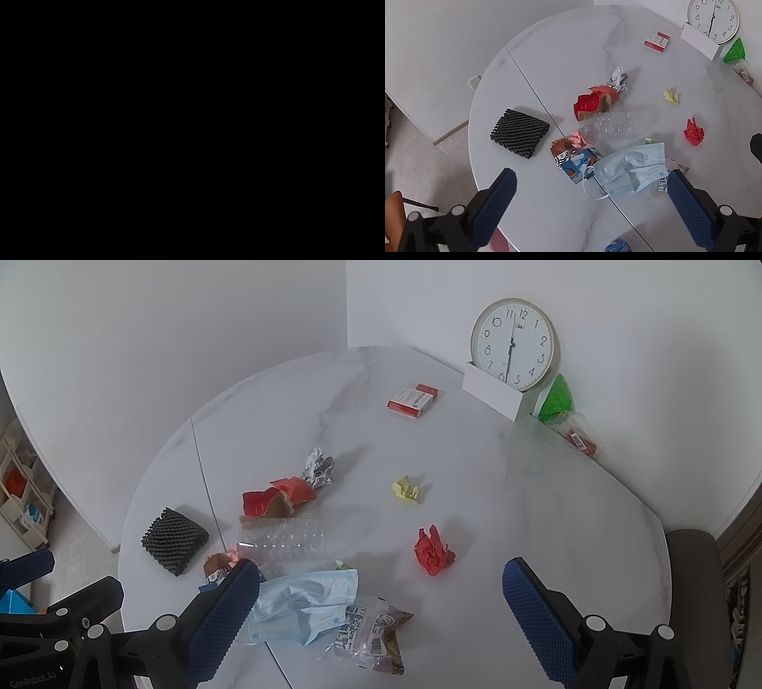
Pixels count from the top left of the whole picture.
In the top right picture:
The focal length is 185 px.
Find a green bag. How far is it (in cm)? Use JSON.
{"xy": [735, 50], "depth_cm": 58.0}
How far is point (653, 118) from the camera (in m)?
0.474
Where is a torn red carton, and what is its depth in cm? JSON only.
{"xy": [591, 104], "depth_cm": 43.6}
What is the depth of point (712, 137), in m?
0.447
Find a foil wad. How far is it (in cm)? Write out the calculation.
Location: (619, 79)
Edges: (614, 89), (626, 73)
Span in pixels = √((626 - 614)² + (89 - 73)²) = 20 px
Actual span ≈ 5.7 cm
Distance from the camera = focal length · actual span / span in pixels = 185 · 5.7 / 20 = 52.7 cm
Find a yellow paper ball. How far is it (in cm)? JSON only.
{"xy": [672, 96], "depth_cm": 50.0}
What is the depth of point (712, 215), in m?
0.062
